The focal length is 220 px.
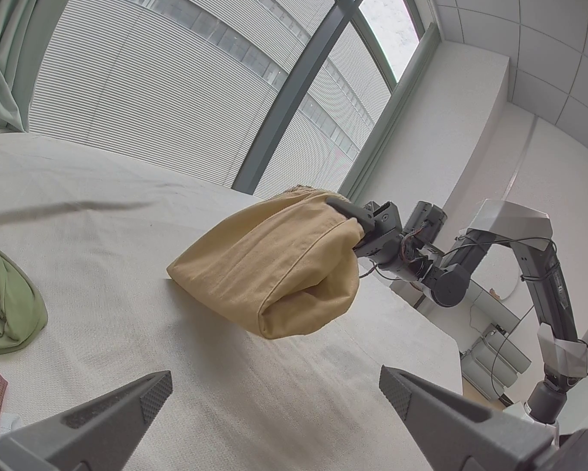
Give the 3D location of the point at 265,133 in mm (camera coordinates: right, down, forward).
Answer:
(-173, -663, 1396)

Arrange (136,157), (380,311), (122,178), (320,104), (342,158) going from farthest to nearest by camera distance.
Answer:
1. (342,158)
2. (320,104)
3. (136,157)
4. (380,311)
5. (122,178)

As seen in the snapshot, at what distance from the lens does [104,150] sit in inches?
30.61

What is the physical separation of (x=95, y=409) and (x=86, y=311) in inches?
8.92

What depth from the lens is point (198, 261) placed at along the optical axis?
0.27 metres

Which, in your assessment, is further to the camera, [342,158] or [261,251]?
[342,158]

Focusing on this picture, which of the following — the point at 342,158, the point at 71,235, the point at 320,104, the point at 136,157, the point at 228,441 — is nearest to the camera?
the point at 228,441

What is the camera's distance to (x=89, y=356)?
14.0 centimetres

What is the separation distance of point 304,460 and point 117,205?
56.6cm

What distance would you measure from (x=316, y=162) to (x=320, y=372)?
1.69 m

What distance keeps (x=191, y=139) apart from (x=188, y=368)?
1203mm

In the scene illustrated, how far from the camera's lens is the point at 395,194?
1960 millimetres

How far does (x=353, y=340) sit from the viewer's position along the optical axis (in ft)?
1.46

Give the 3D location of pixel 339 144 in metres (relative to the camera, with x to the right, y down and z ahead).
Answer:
(0.400, -0.782, 1.874)

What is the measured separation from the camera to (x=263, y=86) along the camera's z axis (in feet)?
4.11

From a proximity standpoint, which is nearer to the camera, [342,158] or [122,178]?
[122,178]

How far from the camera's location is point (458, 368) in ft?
2.09

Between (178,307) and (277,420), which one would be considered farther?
(178,307)

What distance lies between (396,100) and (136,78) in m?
2.07

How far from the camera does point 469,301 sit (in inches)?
81.01

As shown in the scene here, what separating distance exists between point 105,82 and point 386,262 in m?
1.21

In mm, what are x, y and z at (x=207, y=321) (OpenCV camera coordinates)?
(-120, 119, 283)

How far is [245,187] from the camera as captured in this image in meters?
1.45
